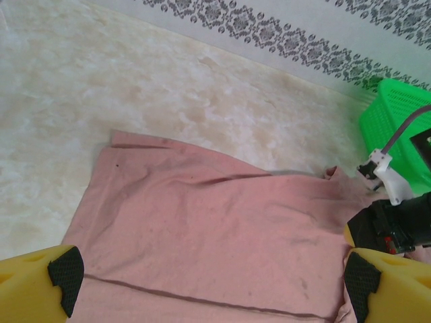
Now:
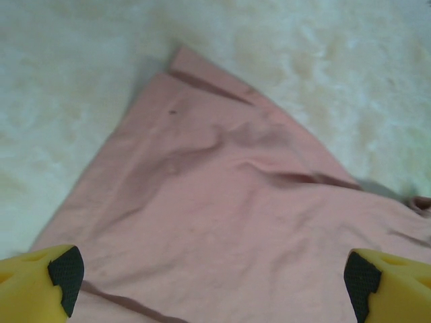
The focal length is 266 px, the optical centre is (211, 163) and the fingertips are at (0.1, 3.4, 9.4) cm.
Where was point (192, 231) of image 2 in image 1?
[151, 231]
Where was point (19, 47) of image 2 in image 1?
[23, 160]
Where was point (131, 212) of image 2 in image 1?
[107, 227]
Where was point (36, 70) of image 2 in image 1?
[34, 168]
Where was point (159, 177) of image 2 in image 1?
[118, 202]
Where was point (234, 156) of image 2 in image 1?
[162, 178]
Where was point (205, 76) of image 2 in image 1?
[132, 141]
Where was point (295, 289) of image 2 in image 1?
[242, 254]
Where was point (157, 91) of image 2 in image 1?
[105, 157]
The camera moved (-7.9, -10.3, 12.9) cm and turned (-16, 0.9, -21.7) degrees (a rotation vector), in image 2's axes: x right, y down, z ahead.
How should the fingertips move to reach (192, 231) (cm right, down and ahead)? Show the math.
Match in image 1: (151, 231)
Lens distortion: small
Corrected for the turn = (151, 231) rotated by (16, -0.9, 21.7) degrees = (141, 130)
Shift in y = 130 − 231 = -101 px
Pixels from centre = 130 − 163 = -33 px
Depth = (focal length × move down − pixels from centre × move ahead) ÷ shift = (266 × (-10.3) − (-33) × 12.9) ÷ (-101) = (-2739.8 − (-425.7)) ÷ (-101) = -2314.1 ÷ (-101) = 22.9 cm
Right of the camera = (x − centre x) × depth ÷ focal length = (192 − 211) × 22.9 ÷ 266 = -1.6 cm
Down from the camera = (y − centre y) × depth ÷ focal length = (231 − 163) × 22.9 ÷ 266 = 5.9 cm
Offset = (right, down, depth) − fingertips = (-1.6, 5.9, 22.9) − (0.1, 3.4, 9.4) = (-1.7, 2.5, 13.5) cm
Would closing now pinch that exact spot? no
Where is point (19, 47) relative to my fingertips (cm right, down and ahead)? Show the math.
Match in image 1: (23, 160)
Lens distortion: small
Corrected for the turn = (23, 160) rotated by (16, -0.9, 21.7) degrees = (31, 6)
Shift in y = 6 − 47 = -41 px
Pixels from centre = 6 − 163 = -157 px
Depth = (focal length × move down − pixels from centre × move ahead) ÷ shift = (266 × (-10.3) − (-157) × 12.9) ÷ (-41) = (-2739.8 − (-2025.3)) ÷ (-41) = -714.5 ÷ (-41) = 17.4 cm
Right of the camera ≈ -12.7 cm
Down from the camera ≈ -7.7 cm
Offset = (right, down, depth) − fingertips = (-12.7, -7.7, 17.4) − (0.1, 3.4, 9.4) = (-12.8, -11.1, 8.0) cm
Would closing now pinch that exact spot? no
